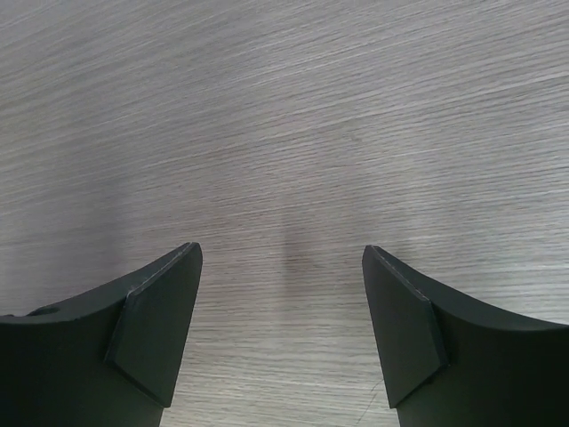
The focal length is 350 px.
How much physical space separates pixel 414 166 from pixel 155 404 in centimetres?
18.3

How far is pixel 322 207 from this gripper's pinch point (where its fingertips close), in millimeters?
89

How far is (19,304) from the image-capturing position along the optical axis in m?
0.328

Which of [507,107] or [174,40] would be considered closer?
[507,107]

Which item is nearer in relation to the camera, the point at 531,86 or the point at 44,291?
the point at 531,86

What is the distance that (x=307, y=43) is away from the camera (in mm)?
254

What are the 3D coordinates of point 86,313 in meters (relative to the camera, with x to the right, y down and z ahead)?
(-0.042, 0.021, 0.073)

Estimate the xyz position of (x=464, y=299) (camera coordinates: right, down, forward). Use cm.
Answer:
(4.6, 2.2, 8.9)

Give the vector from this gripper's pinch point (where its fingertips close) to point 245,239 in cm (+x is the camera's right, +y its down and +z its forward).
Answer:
(-2.6, 0.1, 10.0)

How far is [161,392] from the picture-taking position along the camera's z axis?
0.107m

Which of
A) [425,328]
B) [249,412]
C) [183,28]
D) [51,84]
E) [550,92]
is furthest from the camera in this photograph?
[51,84]

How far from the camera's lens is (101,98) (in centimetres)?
32.8

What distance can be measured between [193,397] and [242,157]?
17.7cm

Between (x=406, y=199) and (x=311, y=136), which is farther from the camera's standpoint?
(x=311, y=136)

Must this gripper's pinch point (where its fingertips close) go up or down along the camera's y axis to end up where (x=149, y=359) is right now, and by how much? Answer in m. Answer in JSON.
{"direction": "down", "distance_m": 0.023}

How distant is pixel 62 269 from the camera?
313 millimetres

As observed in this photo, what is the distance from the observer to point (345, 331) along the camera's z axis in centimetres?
21.4

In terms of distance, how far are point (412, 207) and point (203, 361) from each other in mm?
178

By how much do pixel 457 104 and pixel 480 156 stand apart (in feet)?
0.115

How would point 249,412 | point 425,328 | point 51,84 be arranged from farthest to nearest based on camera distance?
point 51,84 → point 249,412 → point 425,328

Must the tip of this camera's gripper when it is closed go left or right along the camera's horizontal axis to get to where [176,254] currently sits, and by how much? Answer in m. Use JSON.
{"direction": "left", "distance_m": 0.037}

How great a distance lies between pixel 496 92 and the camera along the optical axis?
7.97 inches

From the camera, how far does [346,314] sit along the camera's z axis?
215 millimetres

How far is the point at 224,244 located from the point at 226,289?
0.107 ft

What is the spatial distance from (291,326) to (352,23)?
0.698 feet

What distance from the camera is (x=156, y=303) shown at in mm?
102

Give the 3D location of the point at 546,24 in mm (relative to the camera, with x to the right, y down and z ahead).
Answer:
(150, -108, 198)
